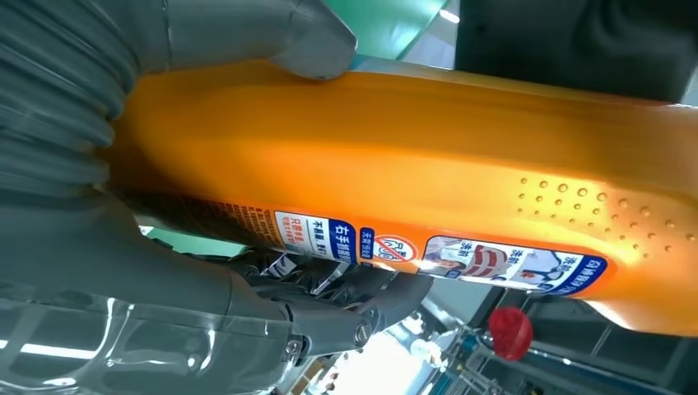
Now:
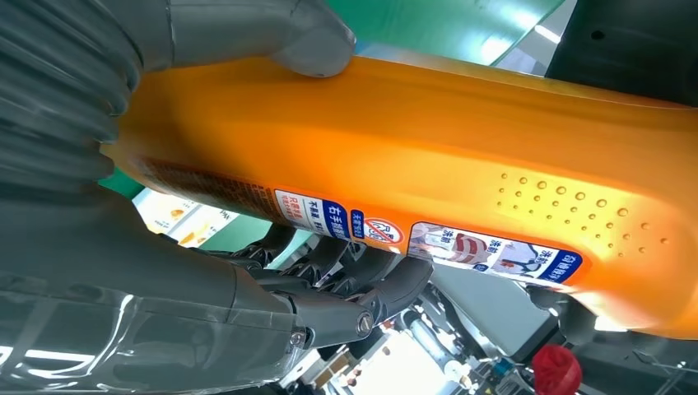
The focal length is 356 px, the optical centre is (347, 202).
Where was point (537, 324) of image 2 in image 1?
[486, 289]
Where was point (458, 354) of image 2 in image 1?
[422, 332]
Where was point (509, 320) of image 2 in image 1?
[462, 290]
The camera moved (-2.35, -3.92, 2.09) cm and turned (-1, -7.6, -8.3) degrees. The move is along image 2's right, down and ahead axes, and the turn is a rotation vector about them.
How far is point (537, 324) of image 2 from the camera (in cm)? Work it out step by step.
Match in image 1: (486, 289)
Lens distortion: small
With the camera's turn undone = (486, 289) rotated by (1, 7.6, 8.3) degrees = (528, 311)
Parallax in y = 311 − 324 = -13 px
Pixels from centre = 311 − 202 = 109 px
Depth = (focal length × move down − pixels from centre × move ahead) ÷ parallax = (356 × (-3.92) − 109 × 2.09) ÷ (-13) = (-1395.52 − 227.81) ÷ (-13) = -1623.33 ÷ (-13) = 124.9 cm
